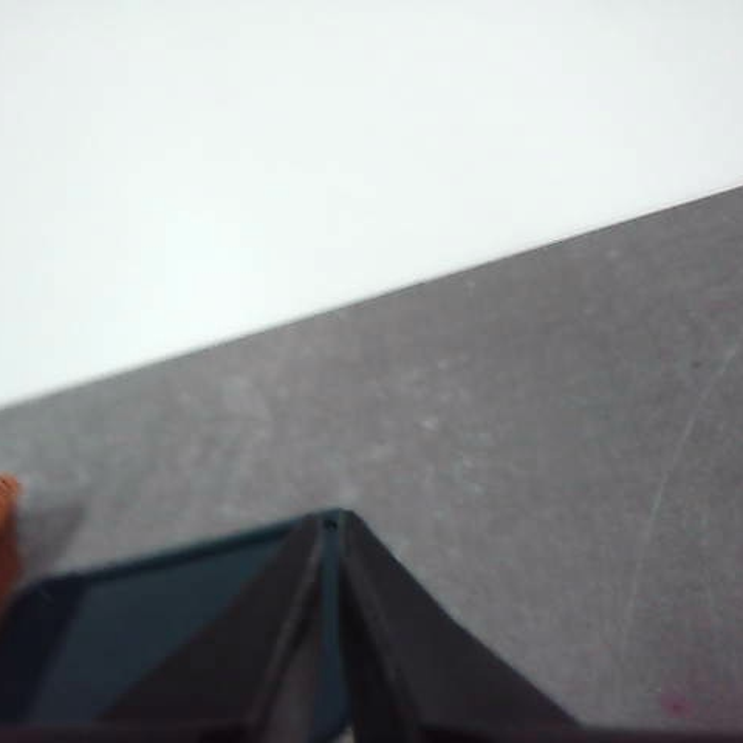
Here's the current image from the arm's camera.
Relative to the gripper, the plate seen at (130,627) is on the left.
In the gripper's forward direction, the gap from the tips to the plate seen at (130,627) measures 25.0 cm.
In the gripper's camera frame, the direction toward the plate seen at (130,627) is down.
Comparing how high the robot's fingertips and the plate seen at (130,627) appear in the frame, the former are higher.
